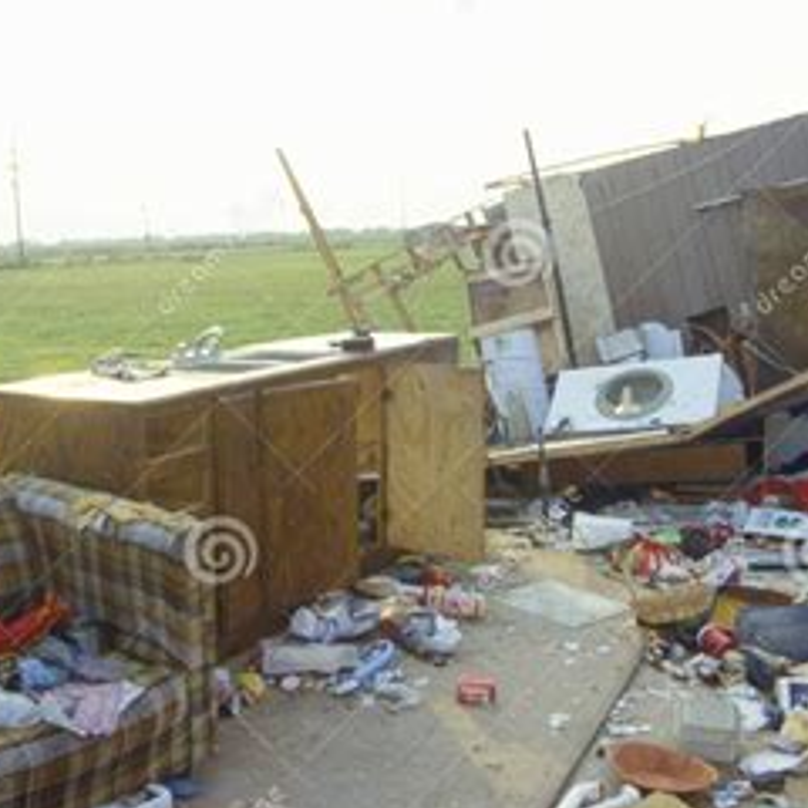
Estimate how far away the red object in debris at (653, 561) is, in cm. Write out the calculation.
Edges: (631, 558), (676, 558)
Actual span ≈ 30.1 cm
Span in the image = 676 - 631 = 45 px
Focal length ≈ 1020 px
Depth = focal length · actual span / span in the image = 1020 · 30.1 / 45 = 682.3 cm
